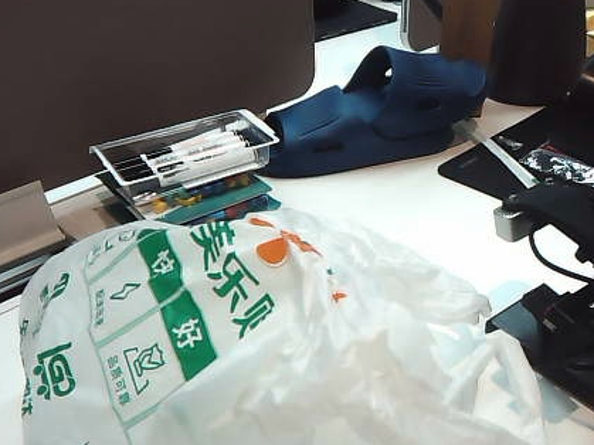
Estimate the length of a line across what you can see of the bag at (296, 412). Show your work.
True span ≈ 27.5 cm
Endpoints: (24, 435), (537, 393)
Apparent span = √((537 - 24)² + (435 - 393)²) = 515 px
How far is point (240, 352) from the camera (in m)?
0.281
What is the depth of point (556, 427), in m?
0.471
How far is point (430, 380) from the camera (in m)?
0.249
